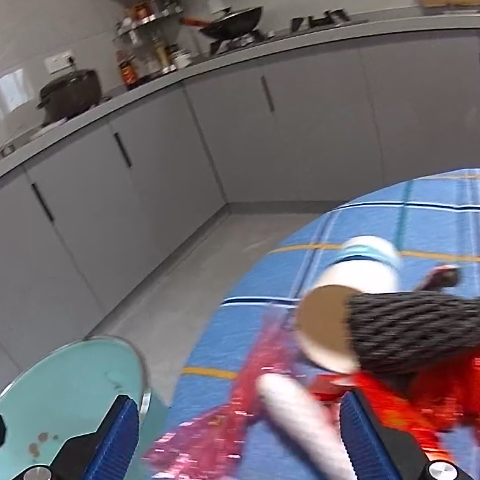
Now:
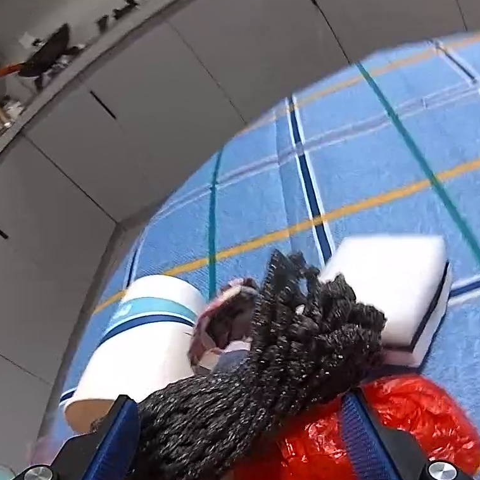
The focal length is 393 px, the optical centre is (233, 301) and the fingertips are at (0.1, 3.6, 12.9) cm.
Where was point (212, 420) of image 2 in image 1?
[468, 317]
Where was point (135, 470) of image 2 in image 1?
[413, 330]
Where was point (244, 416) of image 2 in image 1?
out of view
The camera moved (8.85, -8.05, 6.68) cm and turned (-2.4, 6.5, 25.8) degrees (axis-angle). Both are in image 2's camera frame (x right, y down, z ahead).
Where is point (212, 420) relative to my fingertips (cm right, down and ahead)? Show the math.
Match in image 1: (468, 317)
Lens distortion: too large to triangulate
Depth ≈ 11.7 cm
Right of the camera ≈ -0.7 cm
Down from the camera ≈ 3.7 cm
Offset = (right, down, depth) − fingertips = (-0.7, 3.7, 11.7) − (0.1, 3.6, 12.9) = (-0.8, 0.1, -1.2) cm
Between the fingers? yes
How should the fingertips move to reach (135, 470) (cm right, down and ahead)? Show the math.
Match in image 1: (413, 330)
Lens distortion: too large to triangulate
Depth ≈ 11.5 cm
Right of the camera ≈ -3.2 cm
Down from the camera ≈ 5.4 cm
Offset = (right, down, depth) − fingertips = (-3.2, 5.4, 11.5) − (0.1, 3.6, 12.9) = (-3.3, 1.8, -1.4) cm
Between the fingers? maybe
